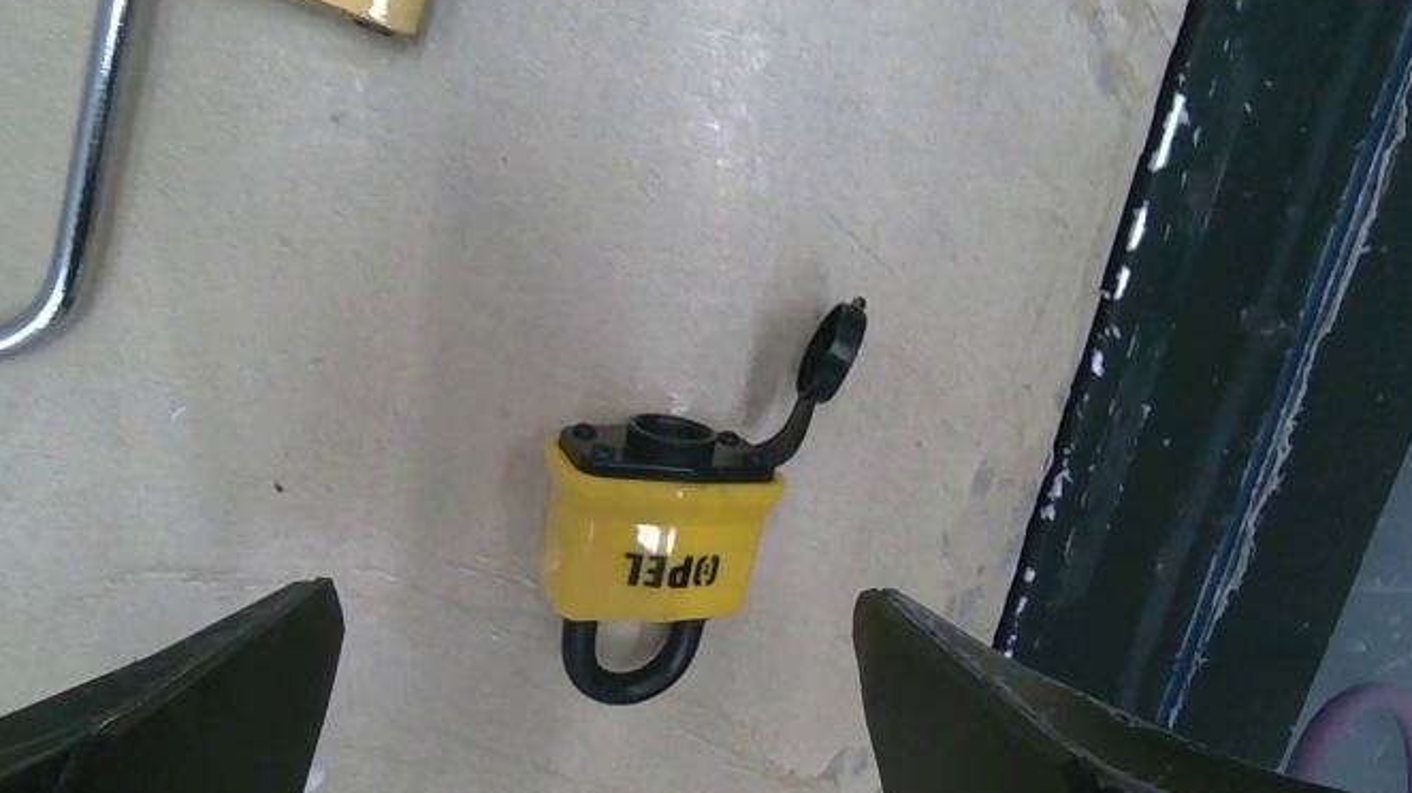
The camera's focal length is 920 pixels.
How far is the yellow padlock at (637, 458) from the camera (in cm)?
19.2
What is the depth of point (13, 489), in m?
0.18
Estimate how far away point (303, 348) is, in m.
0.19
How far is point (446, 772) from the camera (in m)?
0.22
